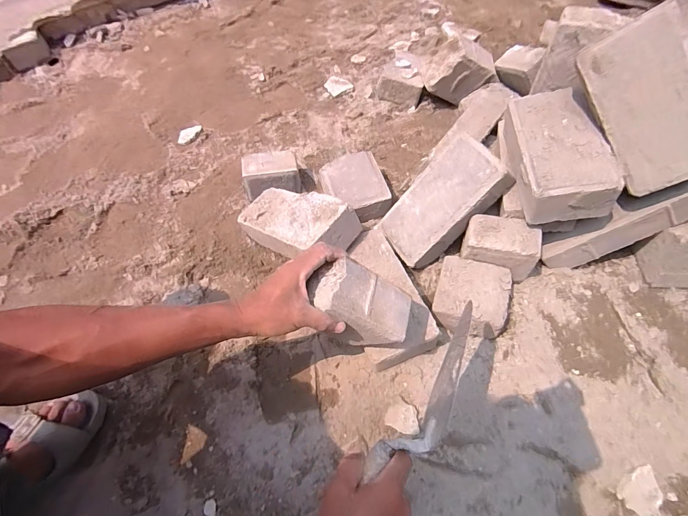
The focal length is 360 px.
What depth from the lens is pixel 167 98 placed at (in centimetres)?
93.1

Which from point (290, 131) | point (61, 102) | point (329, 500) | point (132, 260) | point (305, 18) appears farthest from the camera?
point (305, 18)

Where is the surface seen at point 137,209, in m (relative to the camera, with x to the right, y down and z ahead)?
(-0.416, -0.095, 0.734)

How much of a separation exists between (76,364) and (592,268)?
2.374 feet

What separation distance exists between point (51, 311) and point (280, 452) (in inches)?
12.73

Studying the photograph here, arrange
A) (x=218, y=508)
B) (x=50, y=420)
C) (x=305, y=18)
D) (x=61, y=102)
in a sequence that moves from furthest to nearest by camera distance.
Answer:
(x=305, y=18)
(x=61, y=102)
(x=50, y=420)
(x=218, y=508)

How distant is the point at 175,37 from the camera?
1081 millimetres

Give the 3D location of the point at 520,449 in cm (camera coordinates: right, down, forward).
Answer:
(23.0, 25.0, 46.1)

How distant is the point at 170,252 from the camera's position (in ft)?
2.231

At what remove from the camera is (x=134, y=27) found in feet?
3.604

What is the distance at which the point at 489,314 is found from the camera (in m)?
0.526

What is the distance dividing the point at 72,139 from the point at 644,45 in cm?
107.5

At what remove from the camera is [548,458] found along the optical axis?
449mm

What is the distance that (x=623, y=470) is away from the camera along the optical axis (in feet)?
1.398

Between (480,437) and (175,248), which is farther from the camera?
(175,248)

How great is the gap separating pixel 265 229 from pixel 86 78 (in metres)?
0.807

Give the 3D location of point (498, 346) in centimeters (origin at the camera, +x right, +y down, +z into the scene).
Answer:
(23.7, 13.8, 55.3)

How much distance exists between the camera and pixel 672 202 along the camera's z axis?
503 millimetres

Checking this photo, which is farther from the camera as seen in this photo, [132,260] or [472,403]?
[132,260]

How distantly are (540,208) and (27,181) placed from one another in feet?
3.297

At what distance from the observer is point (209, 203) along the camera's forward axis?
741 mm

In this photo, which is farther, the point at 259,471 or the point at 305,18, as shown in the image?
the point at 305,18

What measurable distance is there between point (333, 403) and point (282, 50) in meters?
0.945
